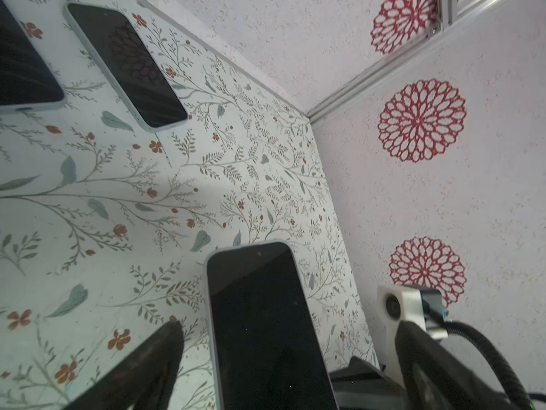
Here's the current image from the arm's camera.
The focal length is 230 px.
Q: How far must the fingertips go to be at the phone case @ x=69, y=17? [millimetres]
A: Approximately 381 mm.
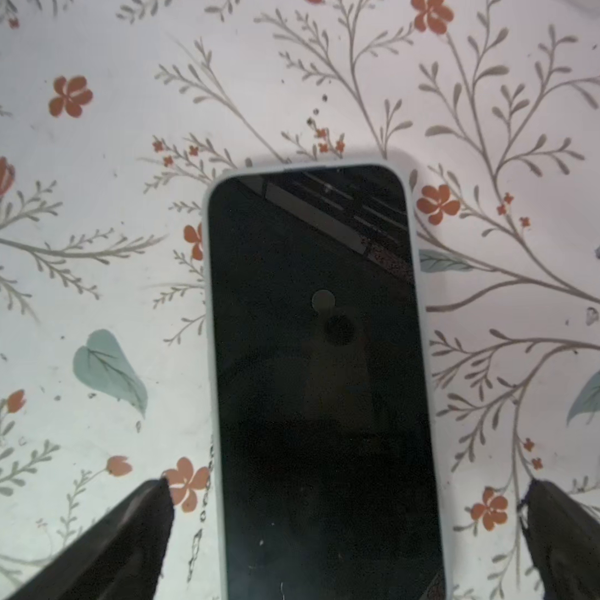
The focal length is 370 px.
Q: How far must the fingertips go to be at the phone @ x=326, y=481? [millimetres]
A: Approximately 35 mm.
